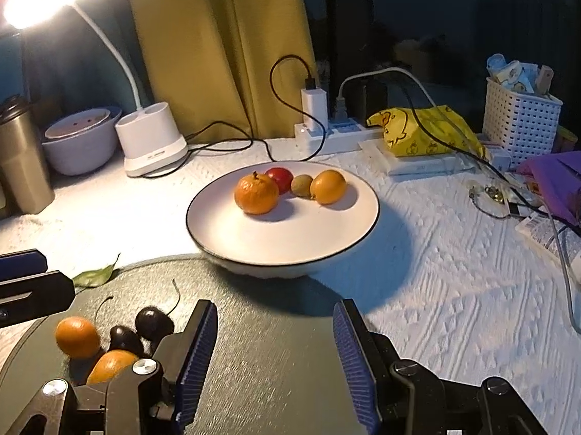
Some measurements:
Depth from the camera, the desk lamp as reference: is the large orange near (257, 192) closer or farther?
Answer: Closer.
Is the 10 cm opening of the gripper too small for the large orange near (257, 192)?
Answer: No.
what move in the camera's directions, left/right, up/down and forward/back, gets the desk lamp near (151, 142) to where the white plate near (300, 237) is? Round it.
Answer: Right 21 cm, down 14 cm and back 17 cm.
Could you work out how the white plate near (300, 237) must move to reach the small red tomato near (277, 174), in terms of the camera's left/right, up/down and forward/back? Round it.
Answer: Left 2 cm, up 7 cm and forward 5 cm.
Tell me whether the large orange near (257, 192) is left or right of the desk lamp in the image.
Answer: Right.
